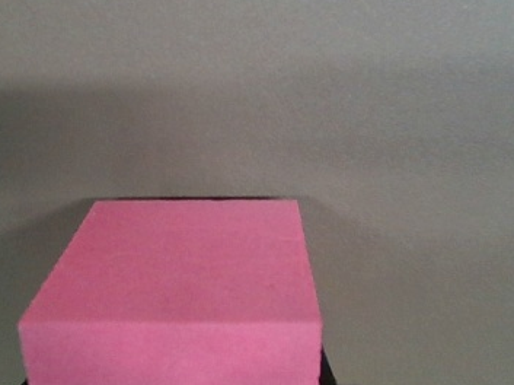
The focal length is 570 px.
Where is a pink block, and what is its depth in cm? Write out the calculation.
Location: (172, 328)
Endpoints: (22, 346), (319, 346)
Size in pixels = 319 - 22 = 297 px
Actual size ≈ 5.9 cm
Depth = focal length × actual size / size in pixels = 570 × 5.9 / 297 = 11.3 cm
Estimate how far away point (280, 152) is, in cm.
17.0
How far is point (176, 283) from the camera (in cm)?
12.5
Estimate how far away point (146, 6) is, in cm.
16.1
